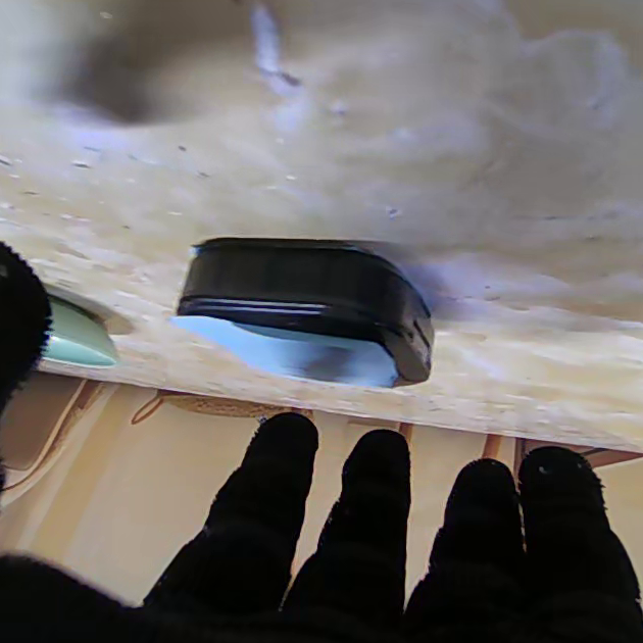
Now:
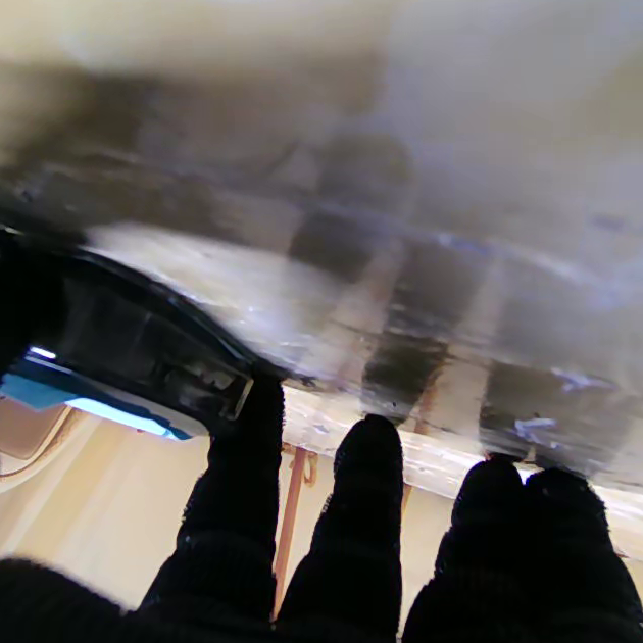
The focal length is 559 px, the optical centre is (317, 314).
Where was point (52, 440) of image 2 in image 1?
[51, 446]
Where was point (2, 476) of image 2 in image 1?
[8, 487]
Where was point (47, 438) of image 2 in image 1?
[46, 445]
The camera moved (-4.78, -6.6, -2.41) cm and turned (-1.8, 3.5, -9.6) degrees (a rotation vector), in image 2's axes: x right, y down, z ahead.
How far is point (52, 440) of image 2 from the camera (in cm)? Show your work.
Match in image 1: (51, 446)
Lens distortion: small
Corrected for the turn = (51, 446) rotated by (1.8, -3.5, 9.6) degrees = (-8, 381)
Shift in x = -8 - 52 = -60 px
Pixels from centre = -8 - 317 = -325 px
Depth = (focal length * move right - pixels from centre * move ahead) / shift = (559 * (-4.78) - (-325) * (-2.41)) / (-60) = (-2672.02 - 783.25) / (-60) = -3455.27 / (-60) = 57.6 cm
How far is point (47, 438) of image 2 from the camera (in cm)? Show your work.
Match in image 1: (46, 445)
Lens distortion: small
Corrected for the turn = (46, 445) rotated by (1.8, -3.5, 9.6) degrees = (-13, 380)
Shift in x = -13 - 47 = -60 px
Pixels from centre = -13 - 317 = -330 px
Depth = (focal length * move right - pixels from centre * move ahead) / shift = (559 * (-4.78) - (-330) * (-2.41)) / (-60) = (-2672.02 - 795.3) / (-60) = -3467.32 / (-60) = 57.8 cm
